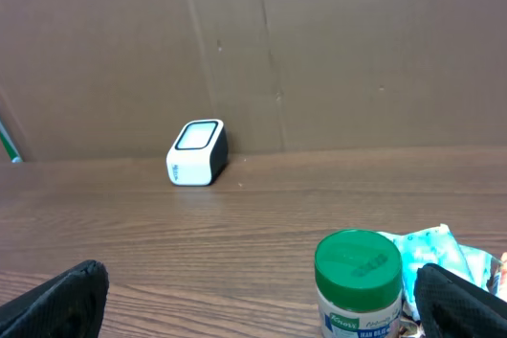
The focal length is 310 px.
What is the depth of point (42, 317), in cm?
6.8
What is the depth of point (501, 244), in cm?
33.2
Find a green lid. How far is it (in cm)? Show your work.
Pixel: (359, 264)
Endpoints: (315, 270), (401, 270)
Span in the image = 401 - 315 = 86 px
Actual span: about 6.2 cm
Depth = focal length * actual span / span in the image = 310 * 6.2 / 86 = 22.3 cm
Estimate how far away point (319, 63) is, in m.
0.56
